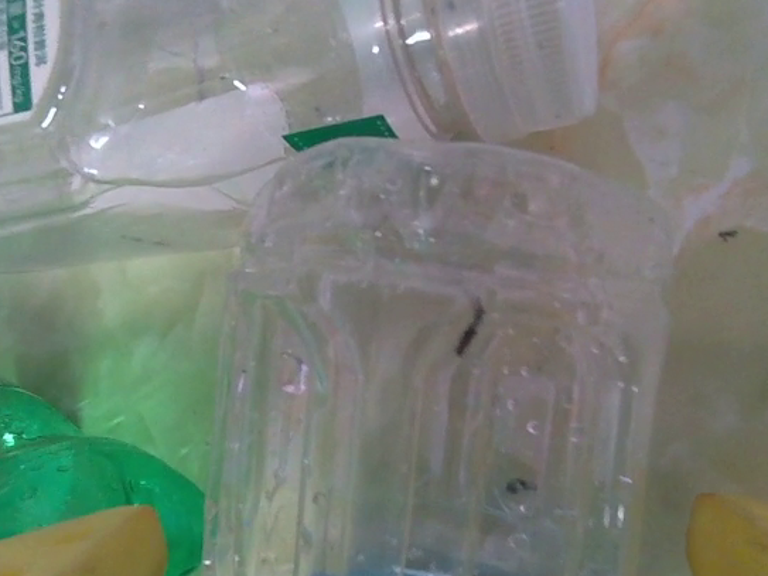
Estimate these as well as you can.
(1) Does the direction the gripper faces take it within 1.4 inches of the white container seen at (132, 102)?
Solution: No.
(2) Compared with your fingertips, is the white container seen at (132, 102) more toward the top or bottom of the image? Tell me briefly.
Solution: The white container seen at (132, 102) is closer to the top edge than the fingertips.
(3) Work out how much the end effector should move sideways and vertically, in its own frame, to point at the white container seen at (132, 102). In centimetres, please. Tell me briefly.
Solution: Go 4.5 centimetres left and 6.6 centimetres up.
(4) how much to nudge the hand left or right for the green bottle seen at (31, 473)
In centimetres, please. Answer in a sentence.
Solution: To be in line with the green bottle seen at (31, 473), the fingertips should slide 7.6 centimetres left.
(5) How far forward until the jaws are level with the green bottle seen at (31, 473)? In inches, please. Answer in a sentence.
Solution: To be level with the green bottle seen at (31, 473), the gripper must still advance 0.5 inches.
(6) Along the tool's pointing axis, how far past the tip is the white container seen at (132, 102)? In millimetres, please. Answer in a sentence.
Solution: Counting only the direction the gripper points, the white container seen at (132, 102) is ahead of the jaw tips by 21 millimetres.
